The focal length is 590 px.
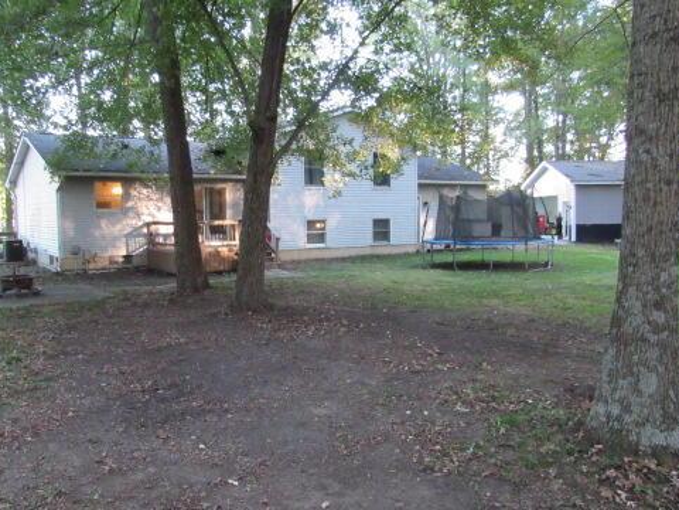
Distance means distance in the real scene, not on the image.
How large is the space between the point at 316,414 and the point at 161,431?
1.26 m

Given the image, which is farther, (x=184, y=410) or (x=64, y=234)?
(x=64, y=234)

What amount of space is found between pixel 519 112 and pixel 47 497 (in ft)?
141

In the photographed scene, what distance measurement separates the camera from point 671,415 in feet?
13.2

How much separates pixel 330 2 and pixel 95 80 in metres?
4.45

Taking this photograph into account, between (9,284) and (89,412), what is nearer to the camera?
(89,412)

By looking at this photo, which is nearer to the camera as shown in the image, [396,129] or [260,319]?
[260,319]

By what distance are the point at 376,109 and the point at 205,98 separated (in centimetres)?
375

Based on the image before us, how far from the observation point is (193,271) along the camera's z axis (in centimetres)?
1125

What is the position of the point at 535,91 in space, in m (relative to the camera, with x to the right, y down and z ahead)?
(13.21, -11.05, 40.33)

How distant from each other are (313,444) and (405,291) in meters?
8.10

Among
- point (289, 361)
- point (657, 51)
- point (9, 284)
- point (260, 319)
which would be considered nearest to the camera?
point (657, 51)

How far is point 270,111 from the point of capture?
9.17 metres

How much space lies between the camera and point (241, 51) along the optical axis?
11.3 metres

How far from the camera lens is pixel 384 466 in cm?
403

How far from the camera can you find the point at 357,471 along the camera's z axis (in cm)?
397

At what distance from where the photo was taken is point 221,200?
756 inches

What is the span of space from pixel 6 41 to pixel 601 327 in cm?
996

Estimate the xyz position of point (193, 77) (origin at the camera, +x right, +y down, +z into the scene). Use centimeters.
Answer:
(-297, -359, 1179)

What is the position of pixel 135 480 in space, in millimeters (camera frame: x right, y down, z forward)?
(-1340, 1478, 3799)

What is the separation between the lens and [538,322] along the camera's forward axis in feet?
28.8

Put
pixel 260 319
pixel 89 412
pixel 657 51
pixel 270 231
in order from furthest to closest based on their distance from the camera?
1. pixel 270 231
2. pixel 260 319
3. pixel 89 412
4. pixel 657 51

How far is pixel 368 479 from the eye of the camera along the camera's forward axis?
3.85 meters
